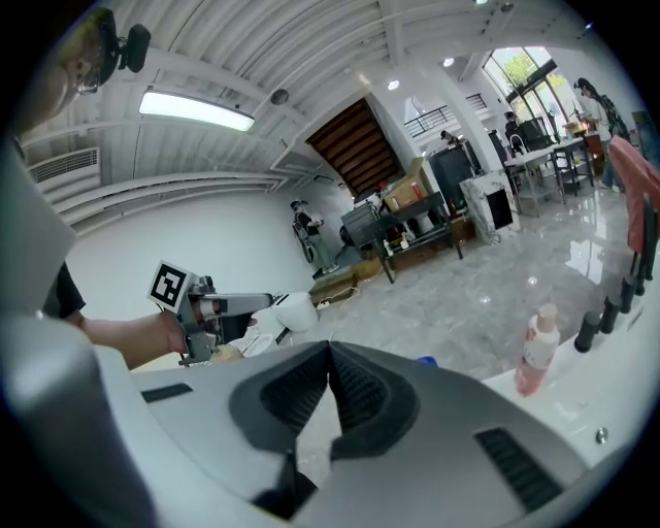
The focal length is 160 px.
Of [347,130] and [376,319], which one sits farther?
[347,130]

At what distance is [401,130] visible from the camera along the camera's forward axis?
5.709 ft

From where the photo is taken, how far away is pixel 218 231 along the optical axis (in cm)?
195.9

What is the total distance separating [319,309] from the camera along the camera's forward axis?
8.219 ft

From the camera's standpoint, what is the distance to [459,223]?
178.4cm

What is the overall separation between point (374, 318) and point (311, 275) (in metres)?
2.034

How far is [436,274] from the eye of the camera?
1616 mm

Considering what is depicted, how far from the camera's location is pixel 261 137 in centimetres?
189.1

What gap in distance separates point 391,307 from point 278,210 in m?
2.919

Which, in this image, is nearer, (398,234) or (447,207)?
(447,207)

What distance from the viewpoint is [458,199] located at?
1.833 m

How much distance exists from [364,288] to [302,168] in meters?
2.896

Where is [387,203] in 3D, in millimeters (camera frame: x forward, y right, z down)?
(2059, 764, -865)

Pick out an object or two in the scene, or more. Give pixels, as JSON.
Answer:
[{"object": "blue cap", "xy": [426, 360]}]

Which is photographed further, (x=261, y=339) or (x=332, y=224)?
(x=332, y=224)

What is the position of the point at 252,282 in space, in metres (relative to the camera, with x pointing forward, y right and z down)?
(2.176, -1.223, 0.264)

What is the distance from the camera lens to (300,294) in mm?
2199

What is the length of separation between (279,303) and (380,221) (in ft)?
5.807
